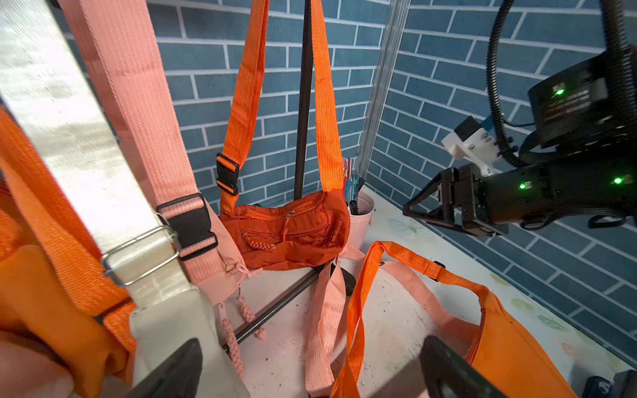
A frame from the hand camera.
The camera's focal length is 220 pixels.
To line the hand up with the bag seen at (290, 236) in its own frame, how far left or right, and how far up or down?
1.6 inches left, 5.9 inches down.
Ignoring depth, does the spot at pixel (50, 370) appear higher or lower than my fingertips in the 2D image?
Lower.
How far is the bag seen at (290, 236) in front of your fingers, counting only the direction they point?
About 12.2 inches.
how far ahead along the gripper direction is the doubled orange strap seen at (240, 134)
About 11.8 inches.
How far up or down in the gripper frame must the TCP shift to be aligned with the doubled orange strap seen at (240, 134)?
1.3 inches up.
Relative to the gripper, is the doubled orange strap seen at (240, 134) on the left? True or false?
True.
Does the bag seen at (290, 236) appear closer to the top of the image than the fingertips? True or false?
True.
